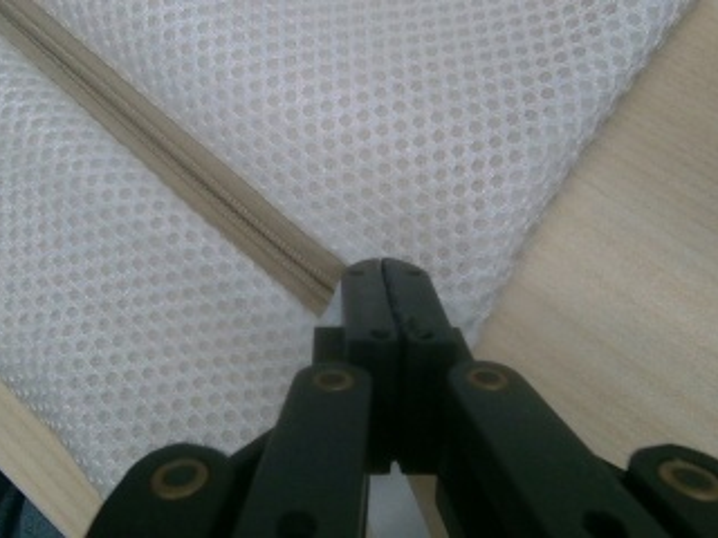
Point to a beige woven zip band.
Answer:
(164, 169)

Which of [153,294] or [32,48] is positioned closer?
[153,294]

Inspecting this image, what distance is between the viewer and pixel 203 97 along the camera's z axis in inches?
4.82

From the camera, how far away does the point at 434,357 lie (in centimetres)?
7.1

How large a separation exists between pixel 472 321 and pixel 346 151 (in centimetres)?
4.9

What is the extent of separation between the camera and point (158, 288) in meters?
0.098

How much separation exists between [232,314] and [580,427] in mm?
78

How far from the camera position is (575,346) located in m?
0.108

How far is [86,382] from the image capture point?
97 mm

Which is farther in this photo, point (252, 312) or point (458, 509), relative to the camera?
point (252, 312)

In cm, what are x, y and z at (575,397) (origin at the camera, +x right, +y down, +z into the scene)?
(4.7, 2.8, 10.7)

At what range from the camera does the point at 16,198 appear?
12.4cm

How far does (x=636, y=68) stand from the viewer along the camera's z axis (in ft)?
0.364

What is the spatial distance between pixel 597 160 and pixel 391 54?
0.055 meters

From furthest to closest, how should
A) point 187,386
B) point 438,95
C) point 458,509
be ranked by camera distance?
point 438,95 → point 187,386 → point 458,509

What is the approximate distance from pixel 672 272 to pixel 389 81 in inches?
3.03

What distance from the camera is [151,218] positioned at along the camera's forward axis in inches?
3.96

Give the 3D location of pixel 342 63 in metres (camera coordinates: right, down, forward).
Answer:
(-0.004, -0.051, 0.122)
